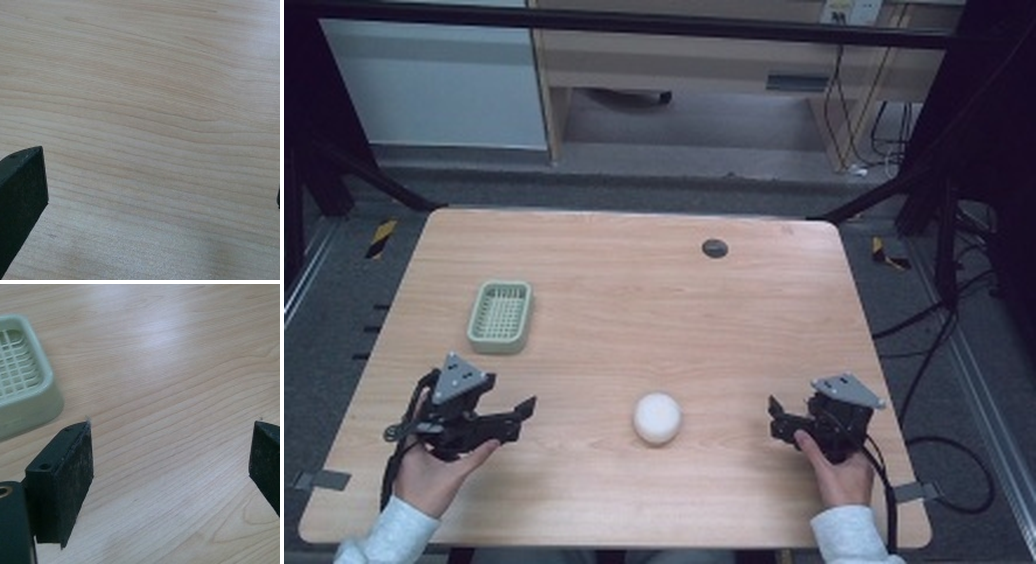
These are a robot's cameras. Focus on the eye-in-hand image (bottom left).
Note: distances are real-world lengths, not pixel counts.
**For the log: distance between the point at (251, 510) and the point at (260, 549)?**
Approx. 2.5 cm.

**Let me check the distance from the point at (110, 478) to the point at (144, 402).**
Approx. 7.9 cm.

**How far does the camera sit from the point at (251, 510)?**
Approx. 17.7 cm.

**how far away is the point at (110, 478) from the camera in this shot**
Approx. 18.9 cm.

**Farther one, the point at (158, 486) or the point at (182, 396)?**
The point at (182, 396).

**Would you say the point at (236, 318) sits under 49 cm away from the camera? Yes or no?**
Yes.

